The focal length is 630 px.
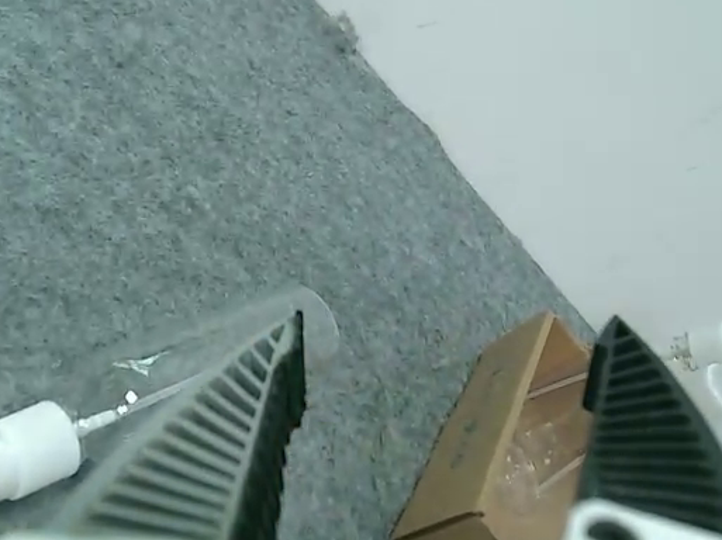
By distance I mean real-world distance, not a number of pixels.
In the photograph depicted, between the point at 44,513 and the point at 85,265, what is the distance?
0.092 m

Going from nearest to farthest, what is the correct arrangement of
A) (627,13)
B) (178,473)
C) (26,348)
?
(178,473), (26,348), (627,13)

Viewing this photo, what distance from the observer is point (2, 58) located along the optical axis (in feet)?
0.912

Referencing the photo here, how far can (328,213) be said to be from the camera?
1.194ft

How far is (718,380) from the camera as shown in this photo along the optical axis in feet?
0.841

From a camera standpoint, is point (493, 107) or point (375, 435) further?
point (493, 107)

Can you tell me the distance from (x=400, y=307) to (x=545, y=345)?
0.088 meters

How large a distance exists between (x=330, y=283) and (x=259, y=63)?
0.162 metres

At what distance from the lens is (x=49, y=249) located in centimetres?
24.4

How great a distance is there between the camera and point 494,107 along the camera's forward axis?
1.556 feet

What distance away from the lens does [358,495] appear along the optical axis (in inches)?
10.71

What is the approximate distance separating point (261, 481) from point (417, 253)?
0.315 meters

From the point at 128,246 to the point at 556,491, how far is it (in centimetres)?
26.3

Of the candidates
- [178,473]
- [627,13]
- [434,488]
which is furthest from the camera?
[627,13]

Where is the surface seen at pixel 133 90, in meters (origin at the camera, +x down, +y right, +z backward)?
(-0.089, -0.113, -0.317)

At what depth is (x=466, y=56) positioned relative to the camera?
0.469 metres

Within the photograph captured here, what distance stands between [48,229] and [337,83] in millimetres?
258

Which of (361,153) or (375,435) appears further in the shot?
(361,153)

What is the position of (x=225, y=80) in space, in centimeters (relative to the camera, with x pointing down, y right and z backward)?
(-11.0, -7.9, -37.0)

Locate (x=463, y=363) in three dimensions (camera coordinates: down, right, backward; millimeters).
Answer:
(55, 60, -371)

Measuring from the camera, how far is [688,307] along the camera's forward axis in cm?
47.2

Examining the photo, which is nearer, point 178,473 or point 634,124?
point 178,473

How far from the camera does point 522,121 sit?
47.0cm
